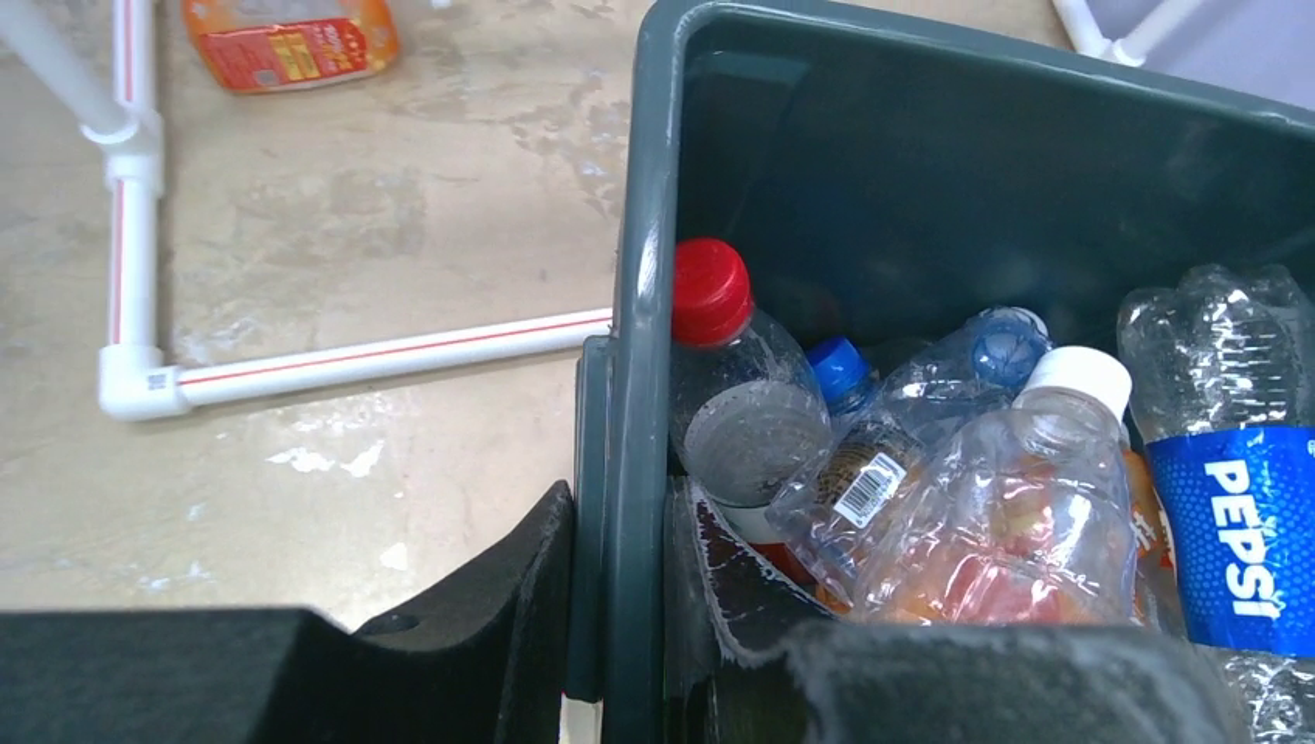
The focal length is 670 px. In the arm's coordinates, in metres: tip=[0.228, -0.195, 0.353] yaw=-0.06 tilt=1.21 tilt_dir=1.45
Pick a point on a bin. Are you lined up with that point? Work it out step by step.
Bin: at (938, 169)
Where the gripper would land if it went straight down: (633, 485)
Gap right in the image ~ 0.100 m
Gap up in the image ~ 0.110 m
Image right, in the arm's axes = (cos(yaw), sin(yaw)) = (cos(-0.06), sin(-0.06)) = (0.998, -0.060)
Image up, in the arm's axes = (-sin(yaw), cos(yaw)) = (0.060, 0.998)
Move = gap right * image right + gap up * image up = 0.100 * (0.998, -0.060) + 0.110 * (0.060, 0.998) = (0.106, 0.104) m
Goal = tip + move = (0.228, -0.195) + (0.106, 0.104) = (0.334, -0.091) m
Length of the move = sqrt(0.106**2 + 0.104**2) = 0.148 m
Lined up (within 0.02 m)? 0.148 >= 0.02, so no
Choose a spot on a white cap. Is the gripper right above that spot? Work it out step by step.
White cap: at (1075, 368)
Where the gripper would land if it went straight down: (633, 485)
Gap right in the image ~ 0.149 m
Gap up in the image ~ 0.051 m
Image right, in the arm's axes = (cos(yaw), sin(yaw)) = (cos(-0.06), sin(-0.06)) = (0.998, -0.060)
Image up, in the arm's axes = (-sin(yaw), cos(yaw)) = (0.060, 0.998)
Move = gap right * image right + gap up * image up = 0.149 * (0.998, -0.060) + 0.051 * (0.060, 0.998) = (0.152, 0.042) m
Goal = tip + move = (0.228, -0.195) + (0.152, 0.042) = (0.380, -0.153) m
Length of the move = sqrt(0.152**2 + 0.042**2) = 0.158 m
Lined up (within 0.02 m)? 0.158 >= 0.02, so no
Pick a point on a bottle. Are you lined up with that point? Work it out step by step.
Bottle: at (1007, 549)
Where the gripper would land if it went straight down: (633, 485)
Gap right in the image ~ 0.112 m
Gap up in the image ~ -0.008 m
Image right, in the arm's axes = (cos(yaw), sin(yaw)) = (cos(-0.06), sin(-0.06)) = (0.998, -0.060)
Image up, in the arm's axes = (-sin(yaw), cos(yaw)) = (0.060, 0.998)
Move = gap right * image right + gap up * image up = 0.112 * (0.998, -0.060) + (-0.008) * (0.060, 0.998) = (0.111, -0.015) m
Goal = tip + move = (0.228, -0.195) + (0.111, -0.015) = (0.339, -0.210) m
Length of the move = sqrt(0.111**2 + (-0.015)**2) = 0.112 m
Lined up (within 0.02 m)? 0.112 >= 0.02, so no
